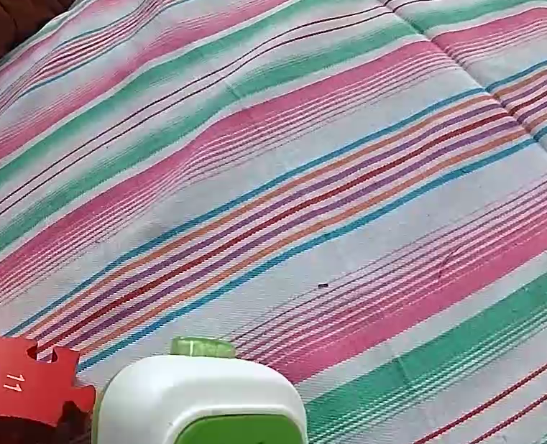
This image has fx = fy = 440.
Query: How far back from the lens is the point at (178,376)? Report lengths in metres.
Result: Its depth is about 0.08 m.
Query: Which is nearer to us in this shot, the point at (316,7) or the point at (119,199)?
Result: The point at (119,199) is nearer the lens.
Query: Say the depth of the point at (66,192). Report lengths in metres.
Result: I'd estimate 0.19 m.
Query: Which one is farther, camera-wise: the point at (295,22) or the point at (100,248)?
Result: I think the point at (295,22).
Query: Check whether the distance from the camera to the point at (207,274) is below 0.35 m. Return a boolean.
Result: true
